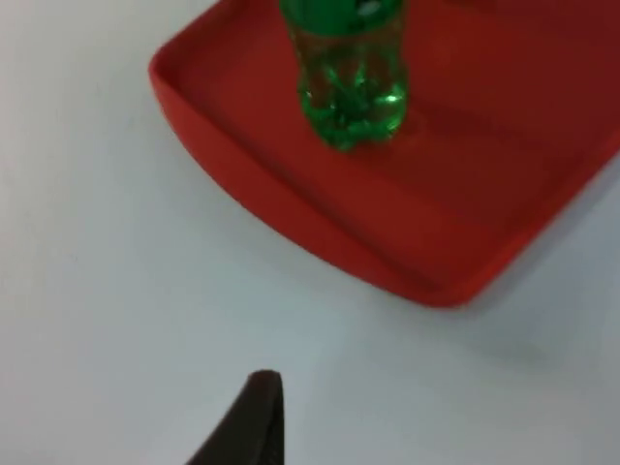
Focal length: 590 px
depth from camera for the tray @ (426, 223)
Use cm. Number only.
31.6

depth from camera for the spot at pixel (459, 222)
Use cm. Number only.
31.3

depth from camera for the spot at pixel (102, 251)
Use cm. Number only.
34.2

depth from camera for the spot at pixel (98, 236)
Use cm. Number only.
34.7

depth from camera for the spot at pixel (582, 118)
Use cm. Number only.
32.9

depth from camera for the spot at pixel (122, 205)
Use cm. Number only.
35.3

